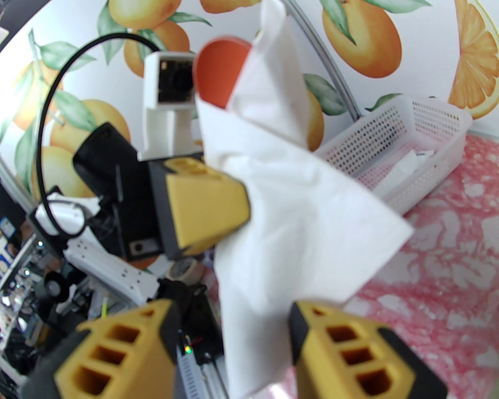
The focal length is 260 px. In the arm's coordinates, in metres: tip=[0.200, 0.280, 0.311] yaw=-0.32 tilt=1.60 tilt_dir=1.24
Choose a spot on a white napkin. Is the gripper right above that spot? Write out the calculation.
White napkin: pixel (317, 236)
Where the gripper would land: (280, 348)
Offset right in the picture ≈ 0.038 m
Offset up in the picture ≈ 0.019 m
Picture right, in the arm's axes = (cos(yaw), sin(yaw)) = (cos(-0.32), sin(-0.32)) = (0.949, -0.315)
Picture up, in the arm's axes = (-sin(yaw), cos(yaw)) = (0.315, 0.949)
Move = offset right × picture right + offset up × picture up = 0.038 × (0.949, -0.315) + 0.019 × (0.315, 0.949) = (0.042, 0.006) m
Target = tip + move = (0.200, 0.280) + (0.042, 0.006) = (0.242, 0.286) m
Length of the move = √(0.042² + 0.006²) = 0.042 m
Lined up (within 0.02 m)? 0.042 ≥ 0.02, so no
